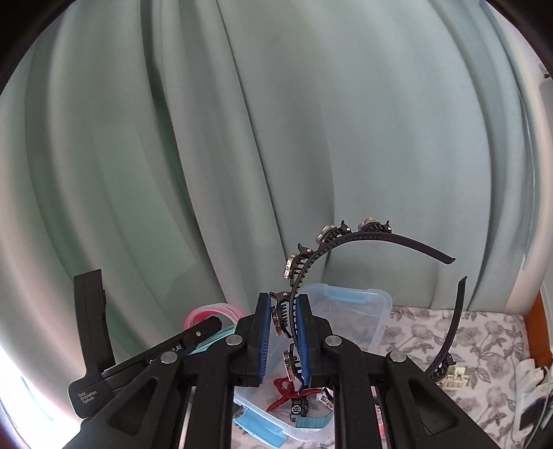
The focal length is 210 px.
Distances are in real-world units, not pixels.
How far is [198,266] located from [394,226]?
40.9cm

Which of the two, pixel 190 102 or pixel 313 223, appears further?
pixel 313 223

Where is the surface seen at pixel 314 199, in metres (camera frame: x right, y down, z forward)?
(0.071, -0.094, 0.442)

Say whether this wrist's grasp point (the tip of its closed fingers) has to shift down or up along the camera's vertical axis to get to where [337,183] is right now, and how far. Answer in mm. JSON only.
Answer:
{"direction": "up", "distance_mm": 148}

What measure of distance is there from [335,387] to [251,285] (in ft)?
1.343

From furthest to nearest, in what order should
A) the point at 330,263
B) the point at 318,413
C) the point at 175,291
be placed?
the point at 330,263
the point at 175,291
the point at 318,413

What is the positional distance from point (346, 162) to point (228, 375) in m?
0.369

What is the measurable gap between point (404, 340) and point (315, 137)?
49.6 centimetres

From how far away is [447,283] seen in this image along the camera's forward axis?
0.362 m

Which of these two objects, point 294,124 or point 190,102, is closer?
point 190,102

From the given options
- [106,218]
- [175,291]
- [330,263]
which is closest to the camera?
[106,218]

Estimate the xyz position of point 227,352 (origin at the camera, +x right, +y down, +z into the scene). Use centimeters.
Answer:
(-2.0, 4.1, 7.1)

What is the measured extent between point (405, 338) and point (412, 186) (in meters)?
0.348

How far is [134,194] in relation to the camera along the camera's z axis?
31.9cm

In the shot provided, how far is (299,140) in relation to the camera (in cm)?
38.9

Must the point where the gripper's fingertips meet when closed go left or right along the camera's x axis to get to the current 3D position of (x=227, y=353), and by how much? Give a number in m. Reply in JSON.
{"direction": "left", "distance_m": 0.021}

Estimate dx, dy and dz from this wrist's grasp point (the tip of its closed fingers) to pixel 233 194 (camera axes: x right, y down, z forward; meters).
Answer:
(-0.092, -0.130, 0.267)

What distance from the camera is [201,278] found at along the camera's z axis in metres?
0.432

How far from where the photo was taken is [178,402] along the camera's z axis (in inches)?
1.96

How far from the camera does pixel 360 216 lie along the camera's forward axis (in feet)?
1.294

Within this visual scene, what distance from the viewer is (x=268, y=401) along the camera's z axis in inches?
14.61

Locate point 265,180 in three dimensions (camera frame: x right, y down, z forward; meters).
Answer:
(-0.031, -0.132, 0.434)

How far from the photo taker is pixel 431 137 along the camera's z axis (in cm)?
25.8

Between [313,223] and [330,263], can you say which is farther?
[330,263]

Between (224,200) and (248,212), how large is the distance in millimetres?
57

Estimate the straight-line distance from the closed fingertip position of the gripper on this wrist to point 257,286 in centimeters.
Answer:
35.1

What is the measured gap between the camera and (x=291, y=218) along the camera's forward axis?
1.523 feet
